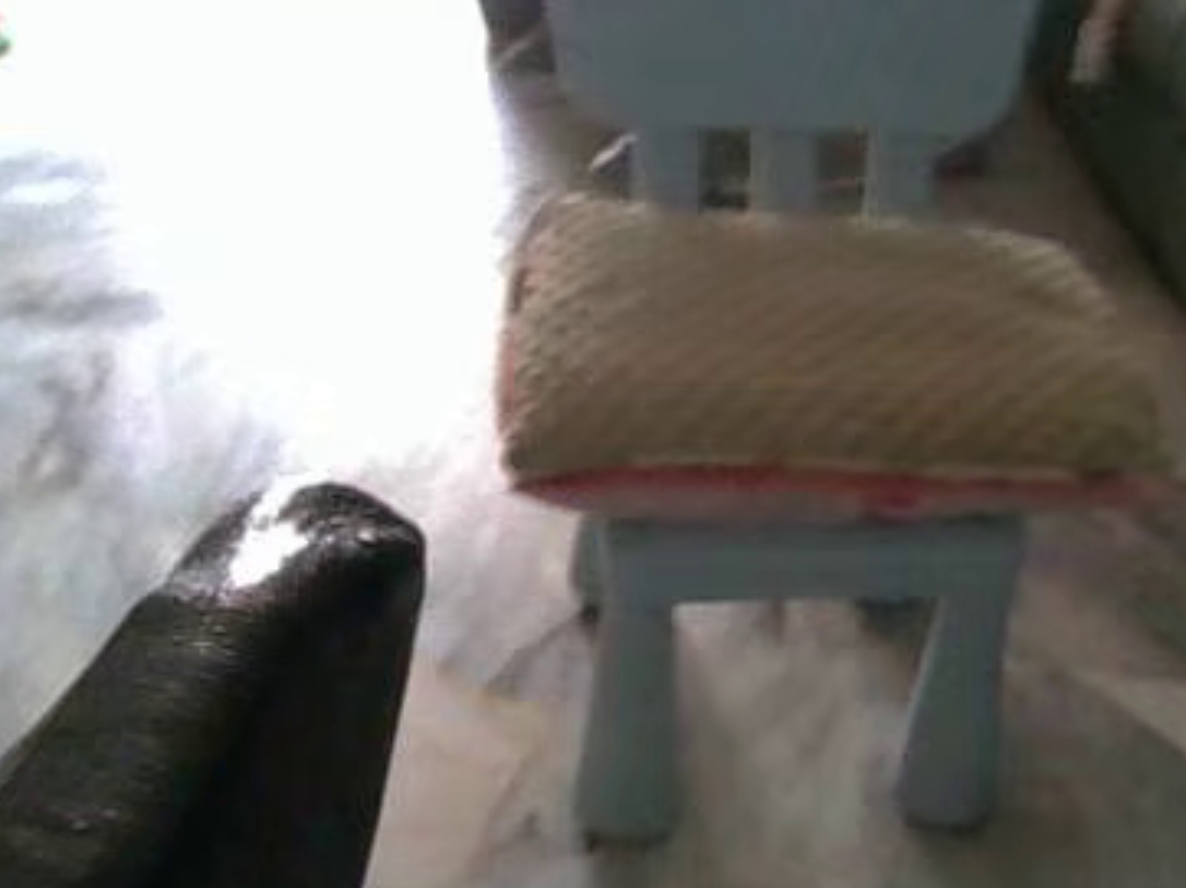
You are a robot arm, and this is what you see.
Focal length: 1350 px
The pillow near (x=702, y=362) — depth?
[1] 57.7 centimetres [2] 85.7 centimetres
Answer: 2
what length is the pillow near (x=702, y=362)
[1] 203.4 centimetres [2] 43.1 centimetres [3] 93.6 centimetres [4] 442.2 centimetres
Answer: 2
